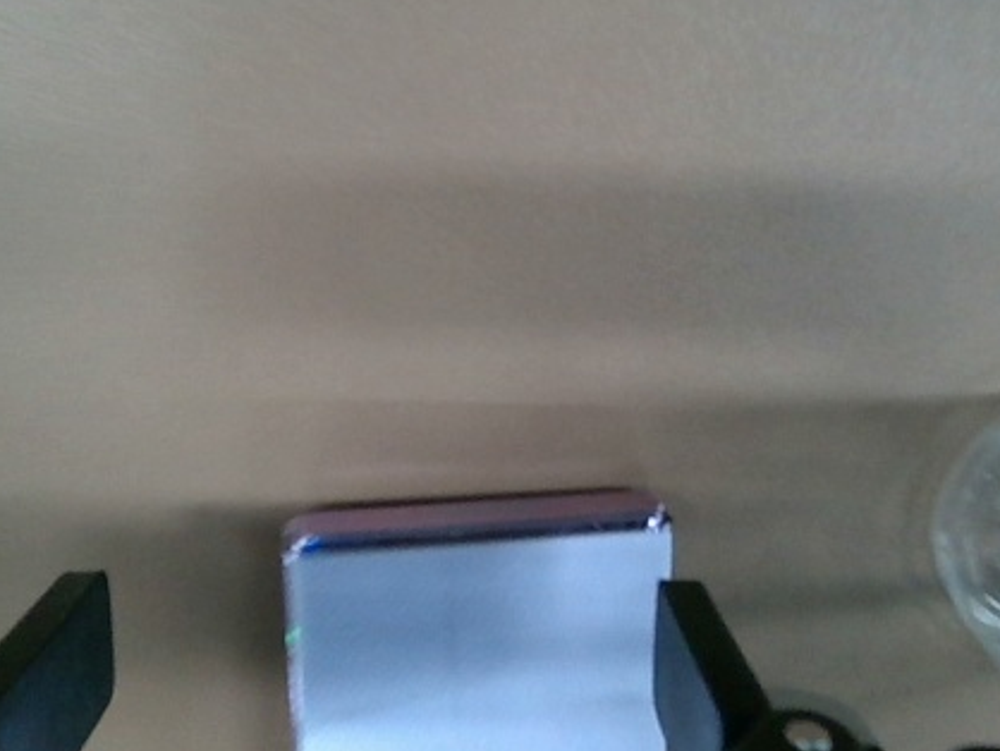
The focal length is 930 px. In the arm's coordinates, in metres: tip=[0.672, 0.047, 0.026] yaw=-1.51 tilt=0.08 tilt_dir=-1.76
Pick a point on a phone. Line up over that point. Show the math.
Phone: pixel (472, 637)
Where the gripper would land: (390, 559)
Offset right in the image ≈ 0.016 m
Offset up in the image ≈ -0.018 m
Image right, in the arm's axes = (cos(yaw), sin(yaw)) = (cos(-1.51), sin(-1.51)) = (0.061, -0.998)
Image up, in the arm's axes = (-sin(yaw), cos(yaw)) = (0.998, 0.061)
Move = offset right × image right + offset up × image up = 0.016 × (0.061, -0.998) + (-0.018) × (0.998, 0.061) = (-0.017, -0.017) m
Target = tip + move = (0.672, 0.047) + (-0.017, -0.017) = (0.655, 0.030) m
Length of the move = √((-0.017)² + (-0.017)²) = 0.024 m
Lined up to begin with (within 0.02 m)? 0.024 ≥ 0.02, so no
